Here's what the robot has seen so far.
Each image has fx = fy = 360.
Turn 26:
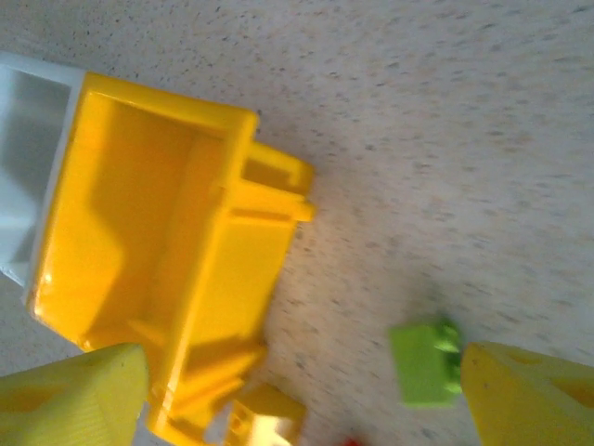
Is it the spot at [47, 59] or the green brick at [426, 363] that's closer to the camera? green brick at [426, 363]
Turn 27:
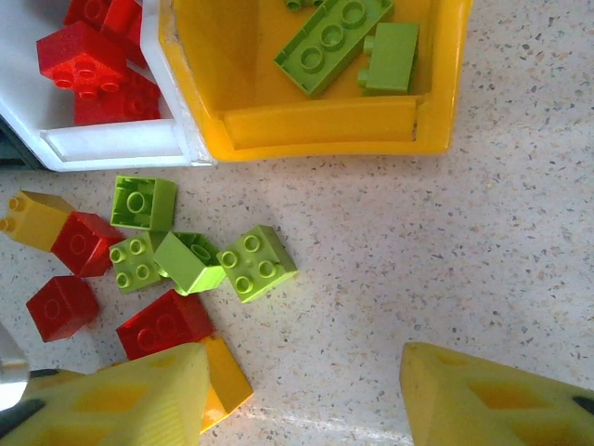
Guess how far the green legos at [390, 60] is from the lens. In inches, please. 6.6
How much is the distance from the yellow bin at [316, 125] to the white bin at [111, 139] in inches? 4.7
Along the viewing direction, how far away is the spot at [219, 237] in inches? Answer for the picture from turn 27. 9.0
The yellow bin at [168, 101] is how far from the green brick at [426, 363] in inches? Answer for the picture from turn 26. 6.1
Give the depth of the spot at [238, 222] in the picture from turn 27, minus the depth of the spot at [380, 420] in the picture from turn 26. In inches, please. 1.7
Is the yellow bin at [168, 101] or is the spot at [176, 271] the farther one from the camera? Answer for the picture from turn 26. spot at [176, 271]
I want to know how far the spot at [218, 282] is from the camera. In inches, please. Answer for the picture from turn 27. 8.7
